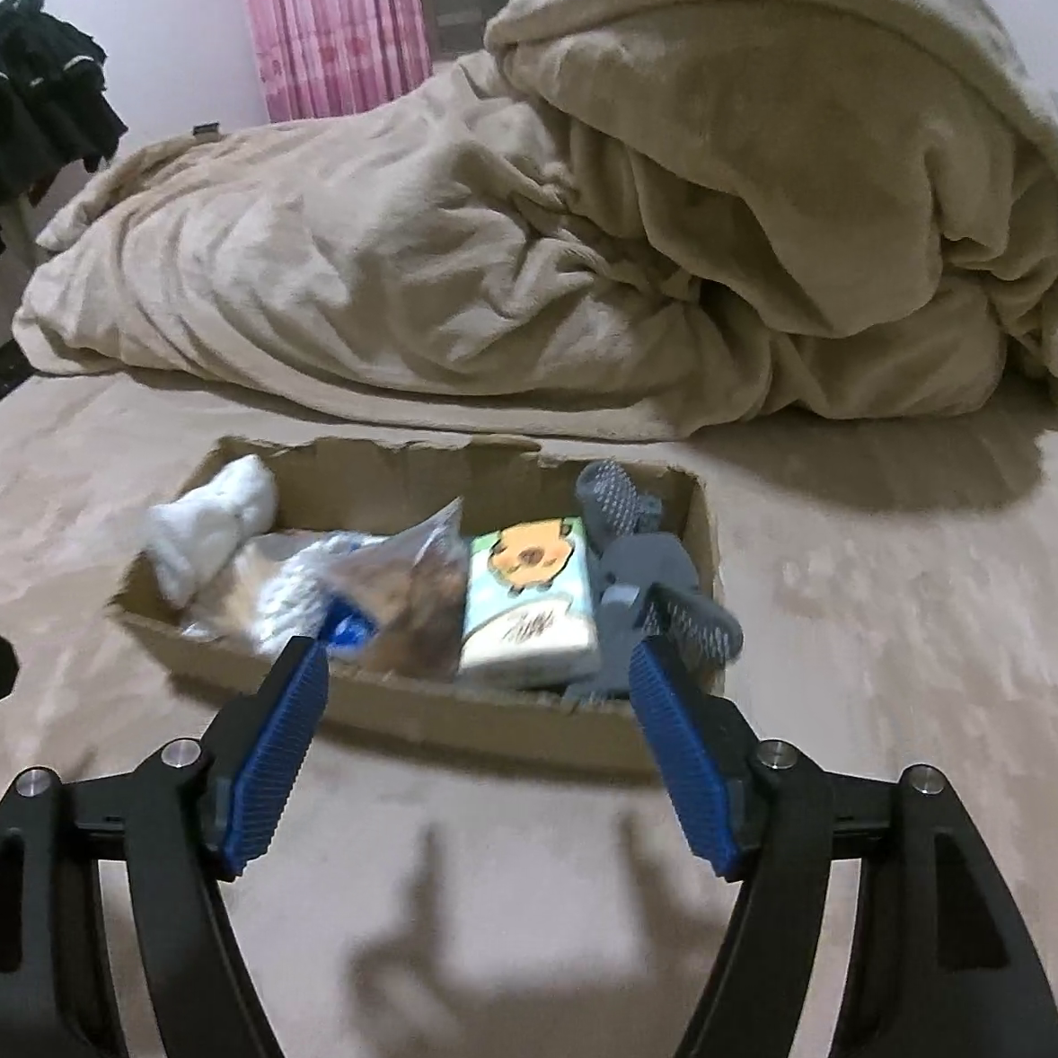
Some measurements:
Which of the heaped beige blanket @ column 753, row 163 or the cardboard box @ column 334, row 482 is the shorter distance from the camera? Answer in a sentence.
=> The nearer to the camera, of the heaped beige blanket @ column 753, row 163 and the cardboard box @ column 334, row 482, is the heaped beige blanket.
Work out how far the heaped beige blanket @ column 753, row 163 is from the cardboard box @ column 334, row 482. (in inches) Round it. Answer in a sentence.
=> From the heaped beige blanket @ column 753, row 163 to the cardboard box @ column 334, row 482 it is 11 inches.
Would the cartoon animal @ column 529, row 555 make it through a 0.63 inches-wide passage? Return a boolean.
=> False
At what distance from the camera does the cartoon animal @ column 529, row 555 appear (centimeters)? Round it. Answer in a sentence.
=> Measured from the camera, the cartoon animal @ column 529, row 555 is 21 centimeters away.
